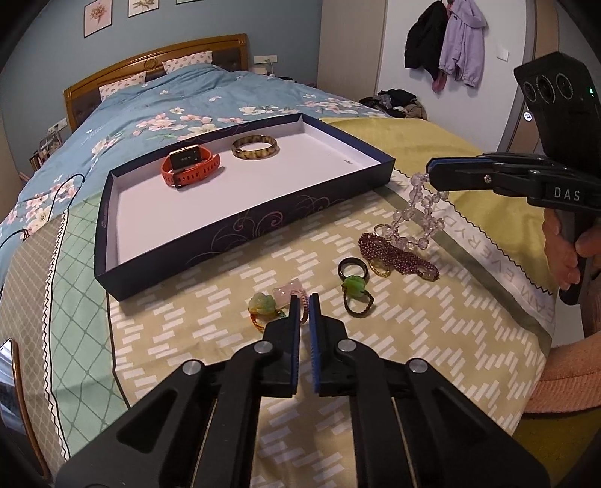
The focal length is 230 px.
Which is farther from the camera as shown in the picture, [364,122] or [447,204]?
[364,122]

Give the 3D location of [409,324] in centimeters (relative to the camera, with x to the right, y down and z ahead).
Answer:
(7.1, 5.5, 13.6)

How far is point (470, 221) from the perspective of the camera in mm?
213

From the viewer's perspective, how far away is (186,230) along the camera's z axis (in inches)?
7.24

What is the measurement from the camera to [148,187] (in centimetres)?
22.7

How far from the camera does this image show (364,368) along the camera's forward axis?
67mm

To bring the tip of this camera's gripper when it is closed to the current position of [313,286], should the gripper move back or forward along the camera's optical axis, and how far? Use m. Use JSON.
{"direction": "forward", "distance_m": 0.024}

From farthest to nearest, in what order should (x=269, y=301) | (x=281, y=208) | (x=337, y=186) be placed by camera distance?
1. (x=337, y=186)
2. (x=281, y=208)
3. (x=269, y=301)

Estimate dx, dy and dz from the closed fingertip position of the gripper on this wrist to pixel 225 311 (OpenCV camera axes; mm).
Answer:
(-49, 10, 7)

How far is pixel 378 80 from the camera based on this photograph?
1600 millimetres

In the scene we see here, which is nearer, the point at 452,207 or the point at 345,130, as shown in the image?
the point at 452,207

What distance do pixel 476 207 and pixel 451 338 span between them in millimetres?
195

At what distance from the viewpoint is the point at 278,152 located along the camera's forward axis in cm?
28.5

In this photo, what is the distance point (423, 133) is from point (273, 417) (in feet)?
1.729

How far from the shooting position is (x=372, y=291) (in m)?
0.154

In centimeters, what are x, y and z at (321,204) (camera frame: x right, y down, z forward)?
(1.6, -3.3, 20.3)

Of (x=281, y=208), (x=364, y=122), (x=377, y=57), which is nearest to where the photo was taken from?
(x=281, y=208)

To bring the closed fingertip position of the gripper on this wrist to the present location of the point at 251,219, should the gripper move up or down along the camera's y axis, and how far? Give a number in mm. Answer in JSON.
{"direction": "up", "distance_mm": 51}

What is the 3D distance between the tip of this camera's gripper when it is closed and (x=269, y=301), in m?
0.022

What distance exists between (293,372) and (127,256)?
0.580 ft

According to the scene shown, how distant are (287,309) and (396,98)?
180.6 centimetres

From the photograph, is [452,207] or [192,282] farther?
[452,207]

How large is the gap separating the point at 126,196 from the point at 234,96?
0.967 meters

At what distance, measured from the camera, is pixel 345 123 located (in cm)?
37.2

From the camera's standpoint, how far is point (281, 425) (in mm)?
92

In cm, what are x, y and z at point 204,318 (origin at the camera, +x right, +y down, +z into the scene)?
(-6.2, 4.9, 13.2)

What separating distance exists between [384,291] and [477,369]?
3.77 inches
